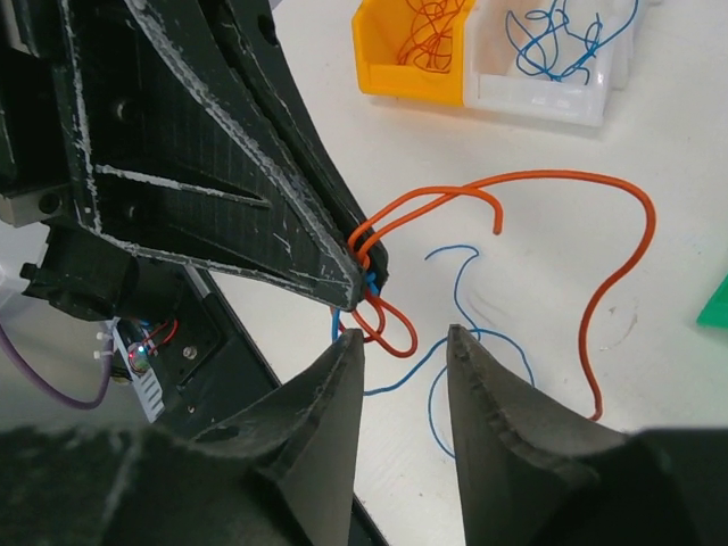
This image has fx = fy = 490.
From the lens, the point at (521, 489) is about 1.9 in away.
Along the camera's viewing axis, the point at (215, 292) is 21.1 in out.
Of the point at (431, 485) and the point at (132, 191), the camera is closer to the point at (132, 191).
Of the point at (154, 199) and the point at (312, 321), the shallower in depth is the point at (154, 199).
